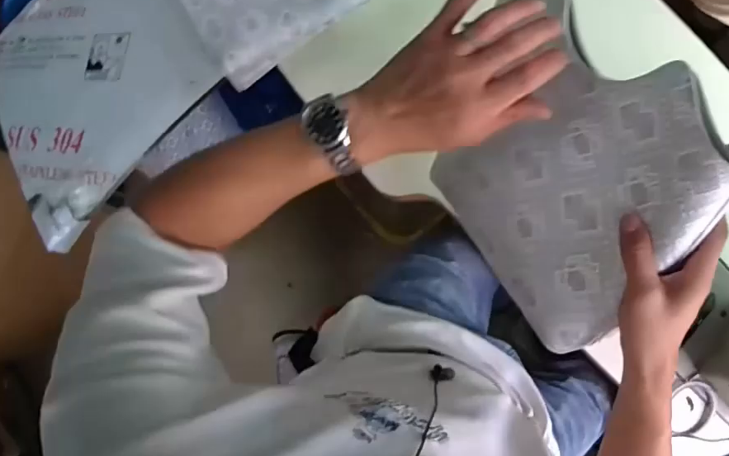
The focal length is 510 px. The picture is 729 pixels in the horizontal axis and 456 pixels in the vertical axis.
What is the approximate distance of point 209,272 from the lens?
37.4 cm

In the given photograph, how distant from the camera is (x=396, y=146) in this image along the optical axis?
37.6cm

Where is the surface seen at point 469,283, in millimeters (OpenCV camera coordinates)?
(150, 81, 728)

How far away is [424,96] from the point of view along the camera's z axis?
0.35 metres

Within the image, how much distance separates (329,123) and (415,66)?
0.08 m

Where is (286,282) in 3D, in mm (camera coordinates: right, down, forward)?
(-243, 165, 1534)

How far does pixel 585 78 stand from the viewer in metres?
0.39

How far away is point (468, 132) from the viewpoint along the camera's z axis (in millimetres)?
357

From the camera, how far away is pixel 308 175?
397 mm

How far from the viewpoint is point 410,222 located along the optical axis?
1.11 metres

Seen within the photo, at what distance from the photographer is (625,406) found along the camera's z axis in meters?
0.37

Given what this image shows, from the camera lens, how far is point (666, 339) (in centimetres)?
34.2

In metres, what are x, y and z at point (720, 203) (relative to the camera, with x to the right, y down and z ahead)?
(0.261, -0.011, 0.310)
